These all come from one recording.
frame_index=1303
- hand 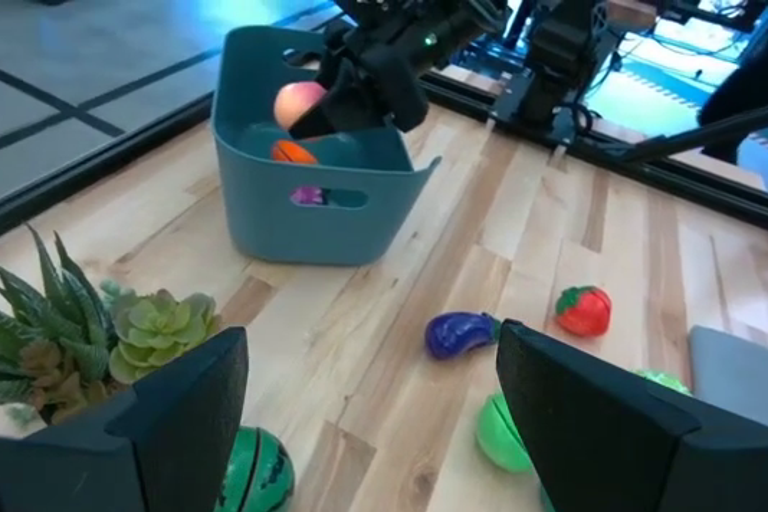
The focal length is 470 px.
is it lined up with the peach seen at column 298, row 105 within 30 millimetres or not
No

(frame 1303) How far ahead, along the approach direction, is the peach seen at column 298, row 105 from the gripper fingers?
Around 320 millimetres forward.

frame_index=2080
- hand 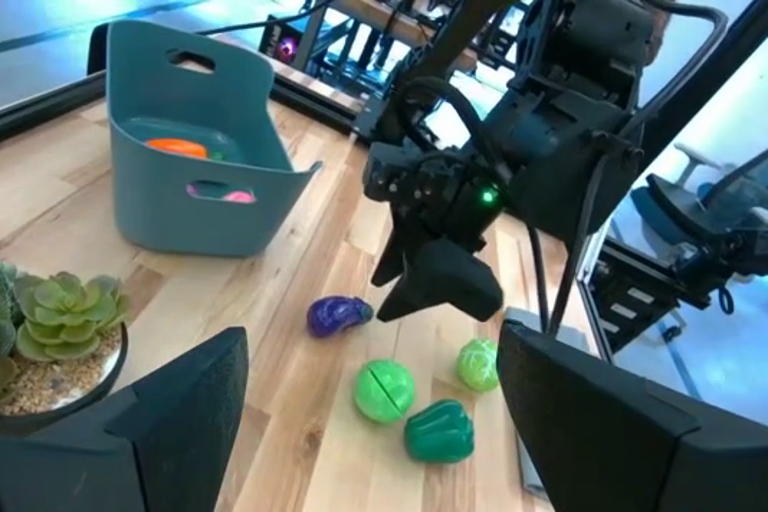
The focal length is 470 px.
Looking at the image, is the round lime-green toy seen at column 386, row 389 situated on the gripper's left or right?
Looks like right.

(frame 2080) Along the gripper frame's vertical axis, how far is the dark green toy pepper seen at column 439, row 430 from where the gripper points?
Looks like 194 millimetres down.

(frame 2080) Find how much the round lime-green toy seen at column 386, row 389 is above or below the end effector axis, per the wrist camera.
Shift 164 millimetres down to line up.

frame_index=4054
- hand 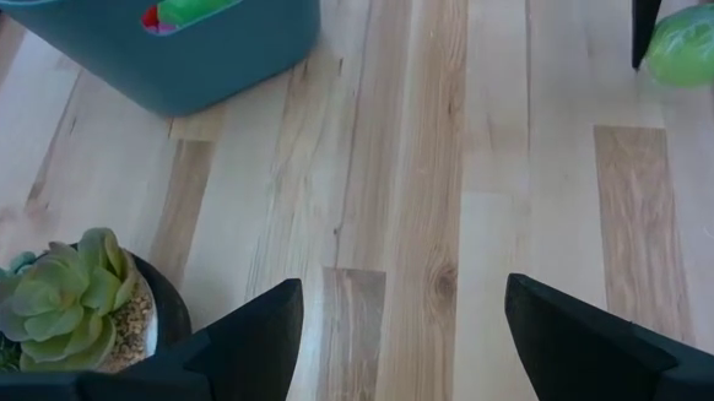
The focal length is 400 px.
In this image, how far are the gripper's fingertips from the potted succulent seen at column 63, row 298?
I'd put it at 161 millimetres.

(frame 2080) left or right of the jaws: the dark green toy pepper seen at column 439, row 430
right

